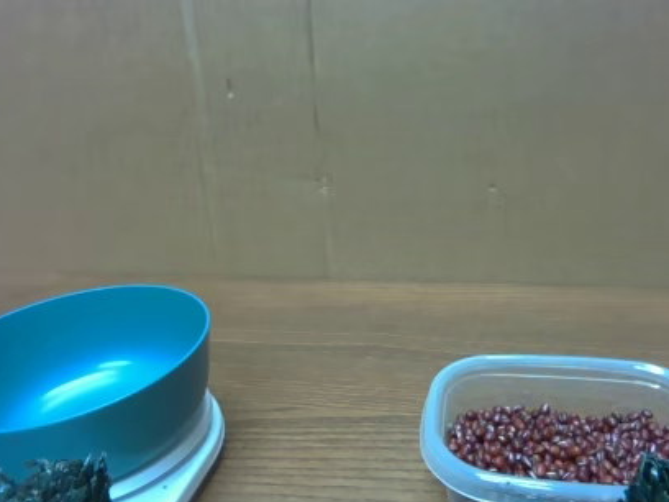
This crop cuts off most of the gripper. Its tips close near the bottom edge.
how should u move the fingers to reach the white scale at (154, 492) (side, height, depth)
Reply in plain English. It's 130 mm left, 169 mm down and 165 mm forward.
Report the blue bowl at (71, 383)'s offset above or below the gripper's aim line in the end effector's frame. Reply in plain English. The gripper's vertical error to the blue bowl at (71, 383), expressed in its own frame, is 148 mm down.
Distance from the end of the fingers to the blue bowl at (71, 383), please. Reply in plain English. Distance is 364 mm.
